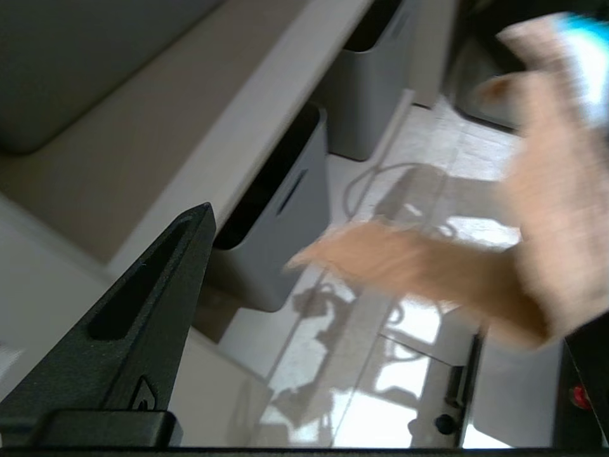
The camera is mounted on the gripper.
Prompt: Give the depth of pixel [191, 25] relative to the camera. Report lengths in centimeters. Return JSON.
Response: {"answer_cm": 54.3}

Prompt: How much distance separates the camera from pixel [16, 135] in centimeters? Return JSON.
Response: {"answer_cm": 43.7}

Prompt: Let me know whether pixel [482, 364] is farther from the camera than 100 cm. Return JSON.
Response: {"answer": false}

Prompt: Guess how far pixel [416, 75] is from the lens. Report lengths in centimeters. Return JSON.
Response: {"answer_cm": 92.2}

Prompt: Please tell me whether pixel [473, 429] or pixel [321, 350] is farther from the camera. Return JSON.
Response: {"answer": "pixel [321, 350]"}

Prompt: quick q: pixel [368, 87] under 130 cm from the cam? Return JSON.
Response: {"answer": true}

